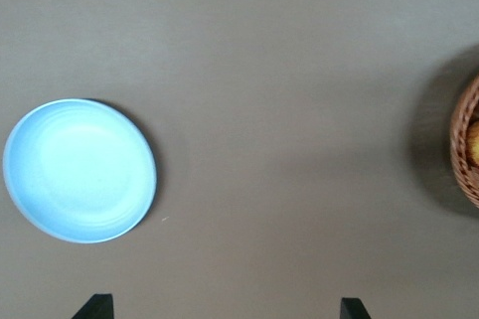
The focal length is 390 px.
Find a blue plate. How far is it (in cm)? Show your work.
Position in the image: (79, 165)
Endpoints: (3, 171), (155, 171)
Apparent size = 155 - 3 = 152 px
True size: about 20.3 cm
Depth = focal length * true size / apparent size = 390 * 20.3 / 152 = 52.1 cm
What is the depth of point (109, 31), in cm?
48.8
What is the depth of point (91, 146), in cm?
51.8
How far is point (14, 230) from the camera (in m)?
0.56
